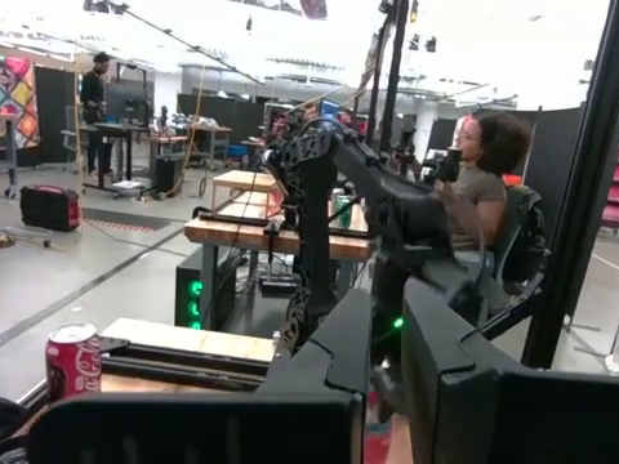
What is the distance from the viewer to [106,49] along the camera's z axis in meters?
5.11

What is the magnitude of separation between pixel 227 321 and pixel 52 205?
2.75 metres

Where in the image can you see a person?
(484, 169)

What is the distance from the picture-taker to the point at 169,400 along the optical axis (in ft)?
0.12

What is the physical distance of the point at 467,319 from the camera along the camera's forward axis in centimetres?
42.1

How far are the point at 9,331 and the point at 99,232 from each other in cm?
190.8

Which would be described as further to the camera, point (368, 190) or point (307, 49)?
point (307, 49)

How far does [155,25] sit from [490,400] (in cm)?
581.7

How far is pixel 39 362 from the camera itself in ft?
7.23

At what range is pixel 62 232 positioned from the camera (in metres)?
4.14

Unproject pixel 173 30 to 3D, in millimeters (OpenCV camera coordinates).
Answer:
(-1619, -2418, 5081)

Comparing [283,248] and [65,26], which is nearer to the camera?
[283,248]

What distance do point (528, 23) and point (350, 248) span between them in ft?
14.17

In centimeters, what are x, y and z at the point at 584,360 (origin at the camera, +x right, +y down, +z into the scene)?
(191.1, 88.9, 276.5)

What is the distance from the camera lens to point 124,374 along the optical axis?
0.71m

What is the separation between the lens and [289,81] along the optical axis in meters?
5.33

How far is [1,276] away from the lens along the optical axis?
315.1 cm

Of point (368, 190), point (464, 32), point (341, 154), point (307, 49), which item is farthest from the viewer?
point (307, 49)
